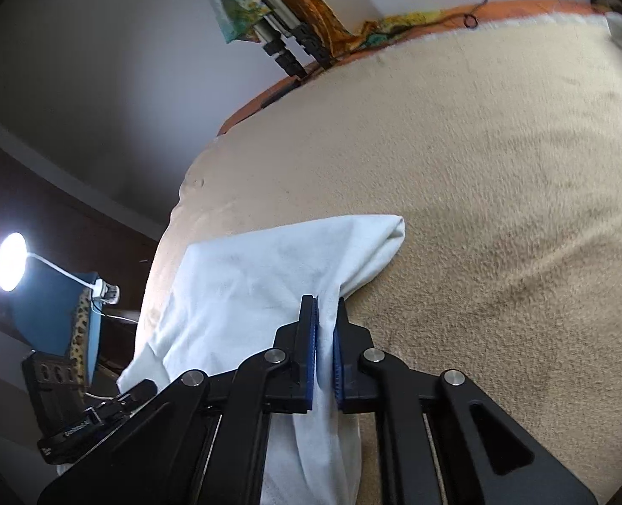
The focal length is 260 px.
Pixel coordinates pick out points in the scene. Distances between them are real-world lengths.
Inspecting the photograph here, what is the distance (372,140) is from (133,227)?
1.68m

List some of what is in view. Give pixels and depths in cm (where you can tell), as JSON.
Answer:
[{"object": "black cable", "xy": [471, 16]}, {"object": "blanket", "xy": [486, 182], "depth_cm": 10.8}]

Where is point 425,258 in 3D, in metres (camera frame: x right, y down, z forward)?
(0.055, 0.003, 0.117)

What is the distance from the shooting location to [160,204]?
1123mm

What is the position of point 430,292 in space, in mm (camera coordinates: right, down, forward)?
(53, 19, 109)

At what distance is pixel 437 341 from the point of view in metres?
0.10

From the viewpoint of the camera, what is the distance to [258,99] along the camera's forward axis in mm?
408

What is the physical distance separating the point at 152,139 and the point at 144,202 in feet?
2.21

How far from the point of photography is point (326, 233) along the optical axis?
0.14 metres

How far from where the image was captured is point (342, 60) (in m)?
0.25

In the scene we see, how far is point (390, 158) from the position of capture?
15.2 centimetres

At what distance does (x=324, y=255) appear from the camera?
0.14 metres

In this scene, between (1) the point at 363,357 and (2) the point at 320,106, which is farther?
(2) the point at 320,106

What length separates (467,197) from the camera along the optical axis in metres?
0.11

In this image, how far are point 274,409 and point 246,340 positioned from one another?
3.32 inches

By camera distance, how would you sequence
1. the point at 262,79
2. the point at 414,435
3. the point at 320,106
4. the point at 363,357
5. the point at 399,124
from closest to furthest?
the point at 414,435
the point at 363,357
the point at 399,124
the point at 320,106
the point at 262,79

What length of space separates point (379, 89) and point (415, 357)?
0.20 m

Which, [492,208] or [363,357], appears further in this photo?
[492,208]
